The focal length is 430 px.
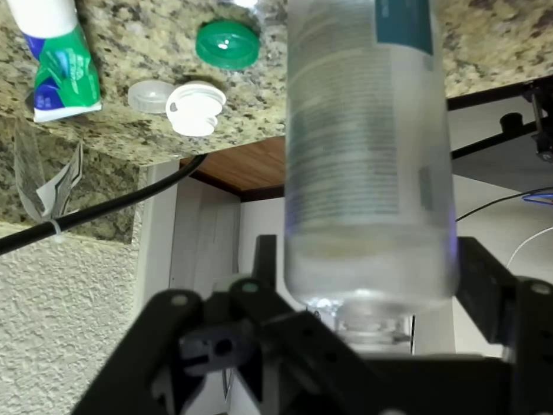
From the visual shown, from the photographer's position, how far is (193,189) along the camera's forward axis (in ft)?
10.968

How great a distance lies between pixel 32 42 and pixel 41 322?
227 millimetres

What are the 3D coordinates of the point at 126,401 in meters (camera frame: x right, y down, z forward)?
(-0.028, 0.036, 0.081)

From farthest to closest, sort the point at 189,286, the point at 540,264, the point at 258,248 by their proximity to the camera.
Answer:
1. the point at 189,286
2. the point at 540,264
3. the point at 258,248

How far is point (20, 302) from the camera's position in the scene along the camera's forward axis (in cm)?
33.1

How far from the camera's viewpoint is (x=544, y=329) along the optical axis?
0.308 ft

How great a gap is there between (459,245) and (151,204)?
0.340 m

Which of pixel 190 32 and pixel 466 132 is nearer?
pixel 190 32

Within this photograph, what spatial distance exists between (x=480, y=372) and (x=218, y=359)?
0.065 meters

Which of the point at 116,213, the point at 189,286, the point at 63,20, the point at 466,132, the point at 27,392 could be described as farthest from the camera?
the point at 189,286

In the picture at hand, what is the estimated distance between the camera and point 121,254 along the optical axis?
407mm

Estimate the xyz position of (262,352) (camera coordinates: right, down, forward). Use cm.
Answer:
(-0.3, 3.4, 10.1)

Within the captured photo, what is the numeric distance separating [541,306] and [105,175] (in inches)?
14.04

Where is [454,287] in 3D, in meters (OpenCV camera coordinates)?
(0.055, 0.025, 0.133)

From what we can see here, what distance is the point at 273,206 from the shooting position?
3.609 meters

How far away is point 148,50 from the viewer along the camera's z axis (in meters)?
0.233

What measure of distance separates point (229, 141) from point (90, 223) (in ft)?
0.446

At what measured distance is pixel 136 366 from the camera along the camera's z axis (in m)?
0.090

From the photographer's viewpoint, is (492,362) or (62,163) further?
(62,163)

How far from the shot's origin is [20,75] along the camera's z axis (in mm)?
263

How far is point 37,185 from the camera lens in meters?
0.333

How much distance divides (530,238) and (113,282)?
1.677 metres

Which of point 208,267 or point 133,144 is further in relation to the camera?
point 208,267
